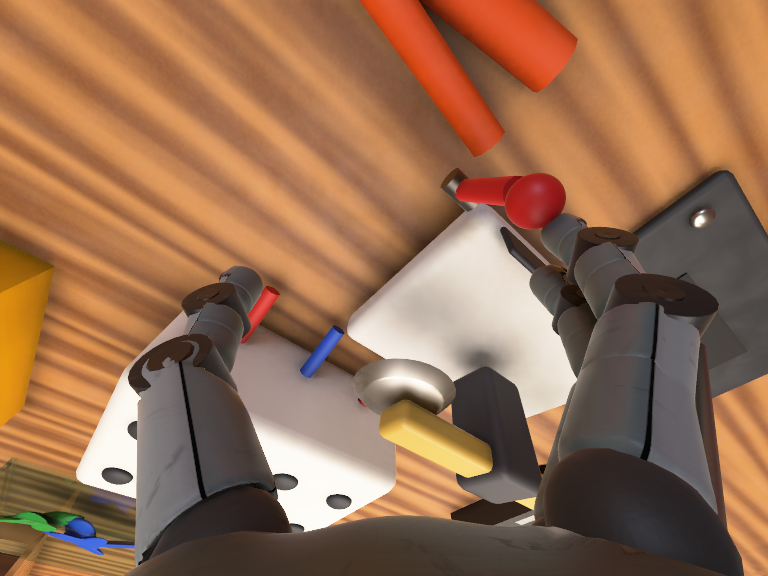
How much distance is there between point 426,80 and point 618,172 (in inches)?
7.30

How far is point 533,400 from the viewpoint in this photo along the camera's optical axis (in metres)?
0.337

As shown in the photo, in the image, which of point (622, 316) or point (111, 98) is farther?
point (111, 98)

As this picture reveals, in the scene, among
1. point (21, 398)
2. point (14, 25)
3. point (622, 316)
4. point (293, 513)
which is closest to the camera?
point (622, 316)

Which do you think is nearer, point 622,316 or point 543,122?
point 622,316

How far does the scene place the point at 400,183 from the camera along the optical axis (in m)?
0.253

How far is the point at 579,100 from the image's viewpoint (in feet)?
0.719

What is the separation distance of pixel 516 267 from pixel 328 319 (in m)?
0.207

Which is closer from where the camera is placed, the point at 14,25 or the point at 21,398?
the point at 14,25

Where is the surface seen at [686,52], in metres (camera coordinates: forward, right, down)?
(0.203, 0.212, -0.165)

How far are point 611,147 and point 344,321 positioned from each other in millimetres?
295

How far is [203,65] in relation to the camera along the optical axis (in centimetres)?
21.1

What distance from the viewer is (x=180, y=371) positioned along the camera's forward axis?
0.236ft

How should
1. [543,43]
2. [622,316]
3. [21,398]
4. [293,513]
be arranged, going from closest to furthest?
[622,316], [543,43], [293,513], [21,398]

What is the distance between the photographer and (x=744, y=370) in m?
0.350

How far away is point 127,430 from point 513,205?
33.5 cm

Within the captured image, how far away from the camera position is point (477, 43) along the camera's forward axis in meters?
0.186

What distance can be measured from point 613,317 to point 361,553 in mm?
65

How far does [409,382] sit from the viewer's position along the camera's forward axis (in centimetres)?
19.1

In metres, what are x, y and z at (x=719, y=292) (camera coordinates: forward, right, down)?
(0.292, 0.338, 0.005)

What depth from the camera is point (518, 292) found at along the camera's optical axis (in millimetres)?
243

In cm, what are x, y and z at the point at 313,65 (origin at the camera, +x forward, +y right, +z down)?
(21.0, -5.1, -16.2)

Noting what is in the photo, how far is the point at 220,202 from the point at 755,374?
637 millimetres
